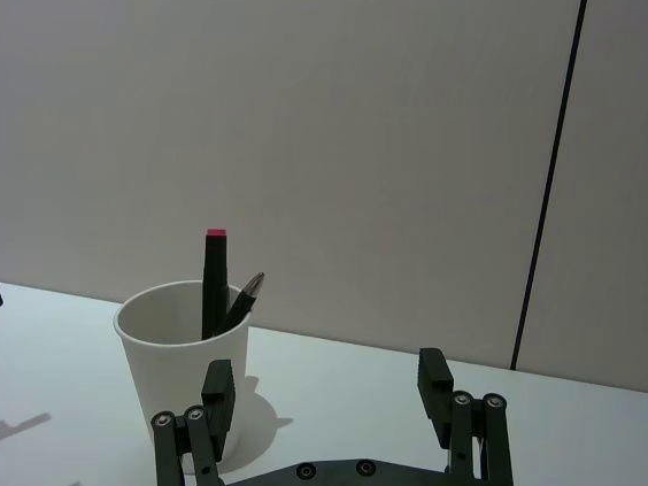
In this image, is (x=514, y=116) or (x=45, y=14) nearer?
(x=514, y=116)

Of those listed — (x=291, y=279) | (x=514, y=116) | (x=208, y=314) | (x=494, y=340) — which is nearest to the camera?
(x=208, y=314)

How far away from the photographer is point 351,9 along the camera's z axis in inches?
13.92

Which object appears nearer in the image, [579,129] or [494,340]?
[579,129]

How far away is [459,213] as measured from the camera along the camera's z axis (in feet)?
1.274

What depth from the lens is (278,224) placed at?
440 millimetres

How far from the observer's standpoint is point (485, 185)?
14.72 inches

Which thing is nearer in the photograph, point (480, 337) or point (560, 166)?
point (560, 166)

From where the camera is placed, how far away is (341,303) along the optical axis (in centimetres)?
45.2

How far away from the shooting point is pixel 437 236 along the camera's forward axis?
0.401 meters

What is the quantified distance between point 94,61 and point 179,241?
19.4cm

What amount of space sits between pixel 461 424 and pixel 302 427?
0.820 feet

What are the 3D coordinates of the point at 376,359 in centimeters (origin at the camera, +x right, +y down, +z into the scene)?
(5.0, 11.1, 43.4)

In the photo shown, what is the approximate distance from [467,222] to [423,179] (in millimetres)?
52

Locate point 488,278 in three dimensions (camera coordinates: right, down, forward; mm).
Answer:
(145, 31, 402)

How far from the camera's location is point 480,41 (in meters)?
0.337

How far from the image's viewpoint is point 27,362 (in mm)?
423

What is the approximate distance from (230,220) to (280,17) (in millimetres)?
192

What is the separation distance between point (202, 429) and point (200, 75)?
1.144 feet

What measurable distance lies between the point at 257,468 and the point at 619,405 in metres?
0.309

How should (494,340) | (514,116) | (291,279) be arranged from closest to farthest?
(514,116) → (494,340) → (291,279)

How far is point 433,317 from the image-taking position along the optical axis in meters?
0.431

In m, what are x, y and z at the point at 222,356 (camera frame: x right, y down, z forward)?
(-0.063, 0.070, 0.279)
